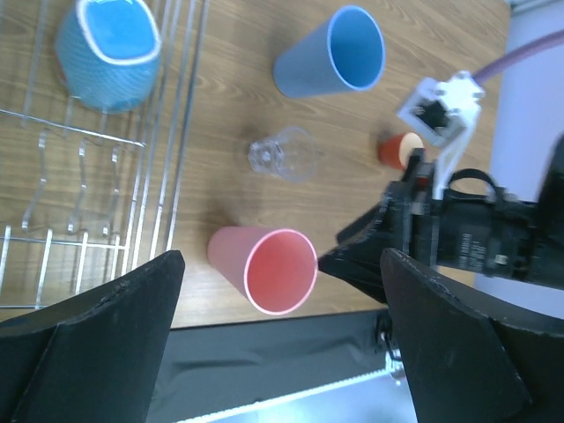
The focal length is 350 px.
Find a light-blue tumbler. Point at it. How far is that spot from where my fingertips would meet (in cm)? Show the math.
Where the fingertips would meet: at (280, 255), depth ≈ 14.9 cm
Light-blue tumbler: at (330, 63), depth ≈ 36.1 cm
Forward = object depth - fingertip depth = 36.1 - 14.9 = 21.2 cm
Right of the fingertips ≈ 5.0 cm
Down from the fingertips ≈ -17.6 cm
Distance = √(forward² + right² + down²) = √(21.2² + 5.0² + (-17.6)²) = 28.0 cm
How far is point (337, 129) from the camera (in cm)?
54.3
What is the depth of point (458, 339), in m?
0.083
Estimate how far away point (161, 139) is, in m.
0.396
